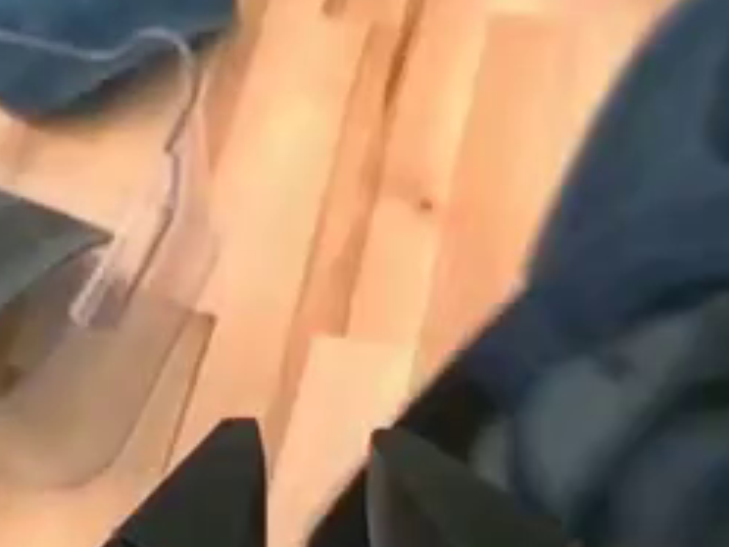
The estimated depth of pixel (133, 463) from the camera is three hundred ninety-four millimetres.
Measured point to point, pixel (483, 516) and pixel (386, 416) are three hundred twenty-three millimetres apart.
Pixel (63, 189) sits four hundred seventy-one millimetres from the camera.
